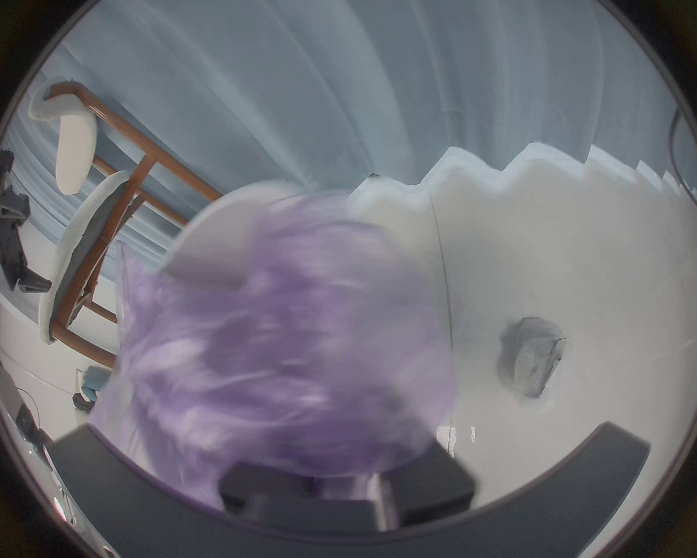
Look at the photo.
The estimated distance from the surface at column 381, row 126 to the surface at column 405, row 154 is 6.3 cm.
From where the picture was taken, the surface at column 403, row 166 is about 31.6 cm away.
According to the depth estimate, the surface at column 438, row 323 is 25.0 cm from the camera.
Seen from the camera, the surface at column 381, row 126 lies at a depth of 26.1 cm.
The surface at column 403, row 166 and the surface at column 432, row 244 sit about 16.0 cm from each other.
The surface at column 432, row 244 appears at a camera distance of 29.2 cm.
